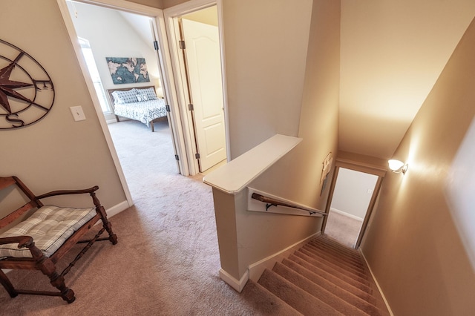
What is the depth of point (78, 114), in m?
1.68
